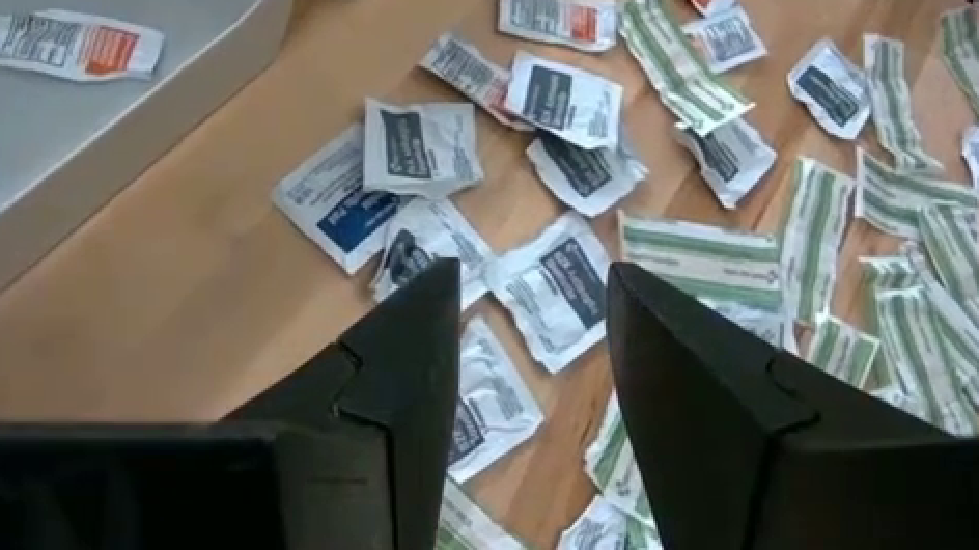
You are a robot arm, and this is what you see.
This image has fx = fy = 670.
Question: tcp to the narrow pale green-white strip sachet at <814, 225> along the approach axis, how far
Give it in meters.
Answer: 0.218 meters ahead.

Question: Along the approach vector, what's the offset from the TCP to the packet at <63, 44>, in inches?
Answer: 6.8 inches in the pointing direction.

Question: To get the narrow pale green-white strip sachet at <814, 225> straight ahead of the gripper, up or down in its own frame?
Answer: Shift down.

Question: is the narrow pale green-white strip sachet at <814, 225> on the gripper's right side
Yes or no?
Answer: Yes.

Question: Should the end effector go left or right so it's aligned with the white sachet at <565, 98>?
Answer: Looks like right.

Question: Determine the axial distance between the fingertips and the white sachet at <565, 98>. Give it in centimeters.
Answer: That'd be 22.0 centimeters.

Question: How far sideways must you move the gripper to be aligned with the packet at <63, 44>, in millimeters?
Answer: From here, 177 millimeters to the left.

